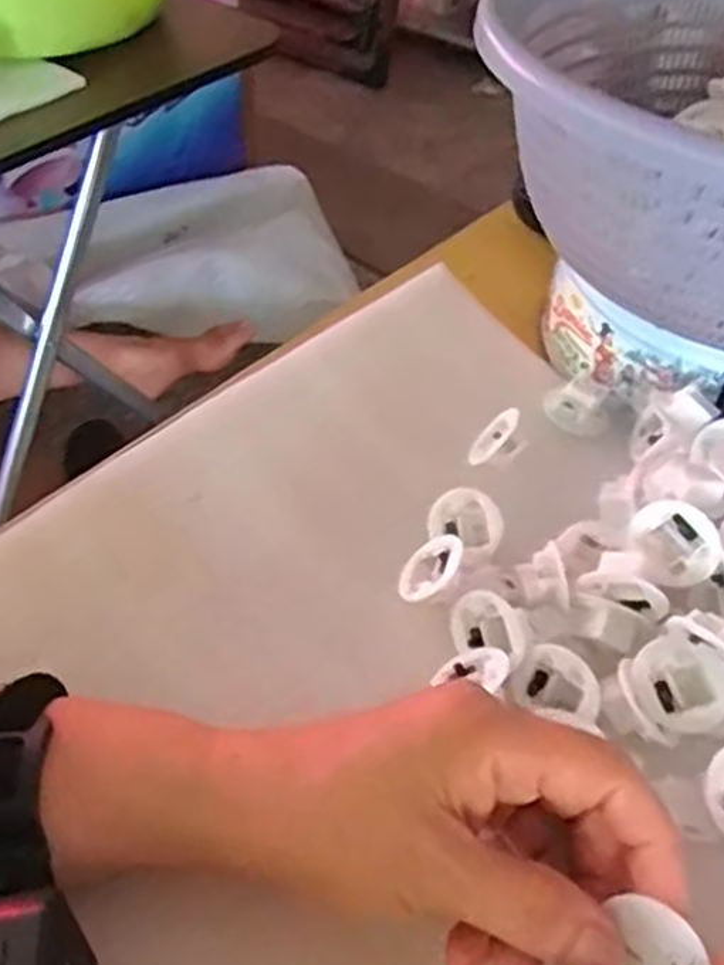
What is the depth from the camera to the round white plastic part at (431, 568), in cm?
37.9
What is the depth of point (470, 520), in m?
0.386
